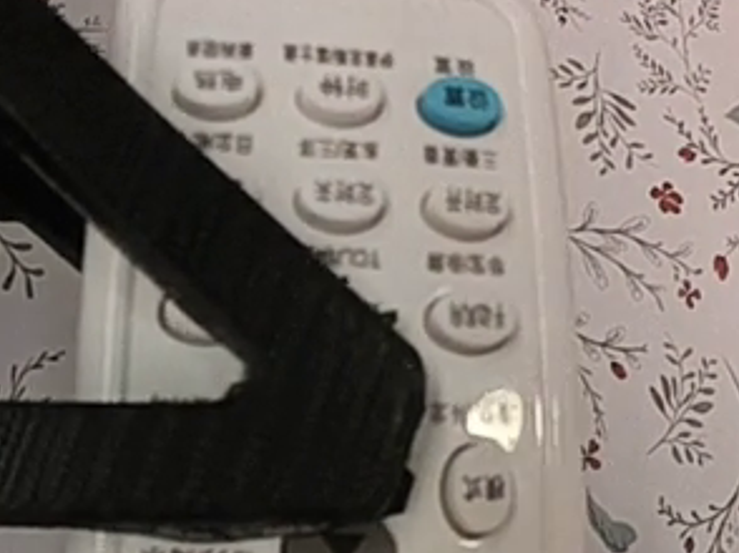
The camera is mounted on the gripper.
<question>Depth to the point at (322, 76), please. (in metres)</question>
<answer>About 0.09 m</answer>
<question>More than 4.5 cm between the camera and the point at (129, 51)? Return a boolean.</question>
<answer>True</answer>
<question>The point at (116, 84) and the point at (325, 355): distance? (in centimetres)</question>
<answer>About 3 cm</answer>
